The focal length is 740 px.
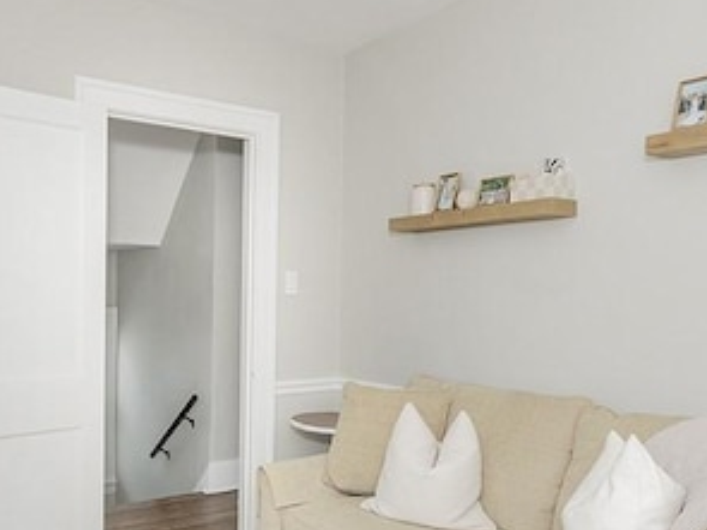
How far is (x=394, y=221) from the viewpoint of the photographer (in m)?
3.61

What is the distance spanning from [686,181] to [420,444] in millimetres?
1295

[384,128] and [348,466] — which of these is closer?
[348,466]

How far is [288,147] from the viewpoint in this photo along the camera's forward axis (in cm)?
395

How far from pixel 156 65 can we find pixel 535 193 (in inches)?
72.2

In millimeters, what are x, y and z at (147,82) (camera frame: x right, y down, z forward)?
(-952, -829, 3451)

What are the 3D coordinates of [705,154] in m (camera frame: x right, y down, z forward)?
(1.16, -0.36, 2.48)

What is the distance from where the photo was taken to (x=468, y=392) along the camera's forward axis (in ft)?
9.62

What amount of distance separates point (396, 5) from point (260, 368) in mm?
1881

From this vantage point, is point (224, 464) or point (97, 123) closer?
point (97, 123)

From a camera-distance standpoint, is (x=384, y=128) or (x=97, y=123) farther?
(x=384, y=128)

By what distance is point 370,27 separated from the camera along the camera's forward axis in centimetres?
378

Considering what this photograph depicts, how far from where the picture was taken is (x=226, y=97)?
3.71 meters

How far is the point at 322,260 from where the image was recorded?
4.06 m

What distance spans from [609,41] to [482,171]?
74 centimetres

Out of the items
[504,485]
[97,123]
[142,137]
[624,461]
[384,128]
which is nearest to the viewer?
[624,461]

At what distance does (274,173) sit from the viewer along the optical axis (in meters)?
3.84

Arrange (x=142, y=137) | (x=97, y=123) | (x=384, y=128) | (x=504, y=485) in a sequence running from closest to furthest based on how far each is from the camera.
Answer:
(x=504, y=485) → (x=97, y=123) → (x=384, y=128) → (x=142, y=137)

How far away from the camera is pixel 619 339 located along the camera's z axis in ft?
8.86

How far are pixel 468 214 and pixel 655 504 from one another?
158 centimetres

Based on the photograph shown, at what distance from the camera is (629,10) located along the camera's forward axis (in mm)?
2760

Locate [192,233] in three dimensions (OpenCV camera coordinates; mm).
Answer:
(-1100, -202, 5046)

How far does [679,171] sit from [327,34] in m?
2.00
